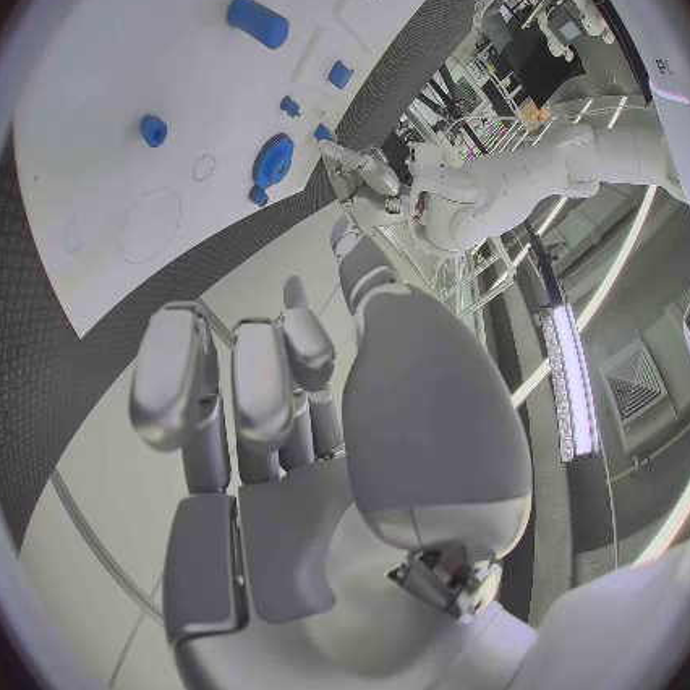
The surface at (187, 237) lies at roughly nineteen centimetres from the camera.
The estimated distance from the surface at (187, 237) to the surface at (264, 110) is thirteen centimetres.
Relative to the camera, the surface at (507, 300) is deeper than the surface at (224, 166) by two hundred fifty-five centimetres.
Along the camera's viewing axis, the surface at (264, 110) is sixteen centimetres out.
